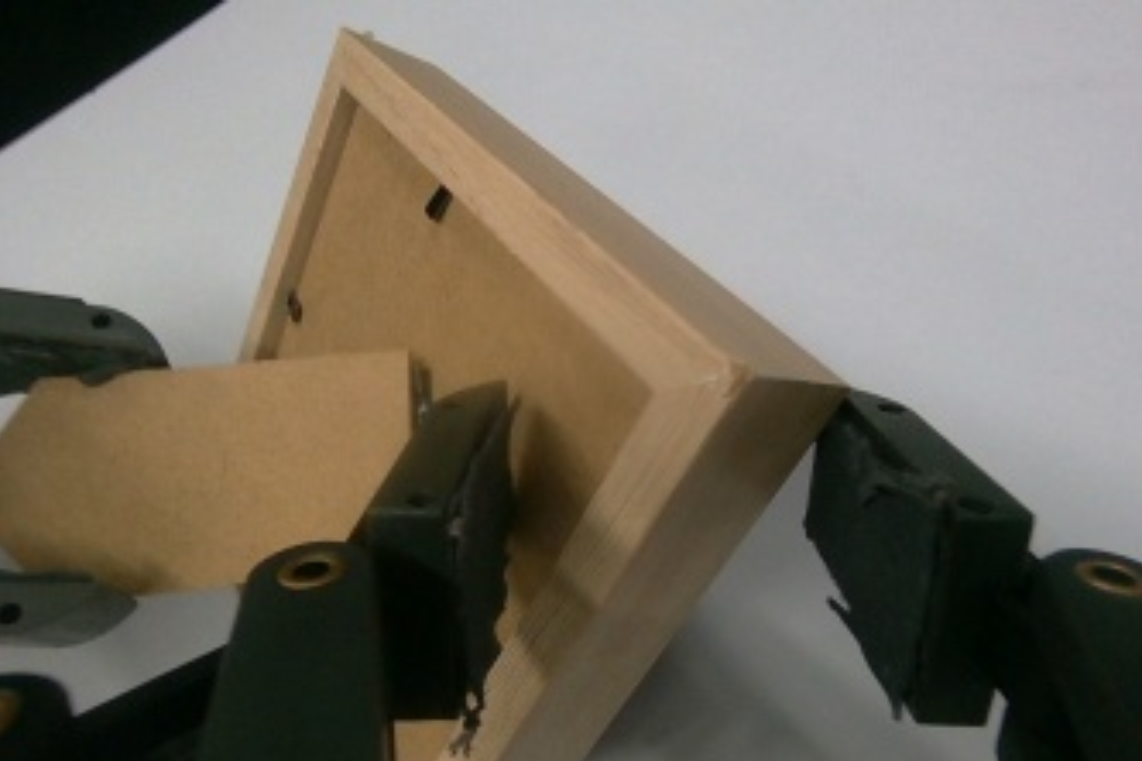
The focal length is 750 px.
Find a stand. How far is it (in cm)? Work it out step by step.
Pixel: (186, 464)
Opposite edges: (178, 371), (197, 587)
Size in pixels = sqrt((197 - 178)**2 + (587 - 371)**2) = 217 px
Real size ~ 3.8 cm
Distance = focal length * real size / size in pixels = 750 * 3.8 / 217 = 13.1 cm
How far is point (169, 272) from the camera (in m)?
0.292
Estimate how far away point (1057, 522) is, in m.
0.153
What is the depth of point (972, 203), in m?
0.205
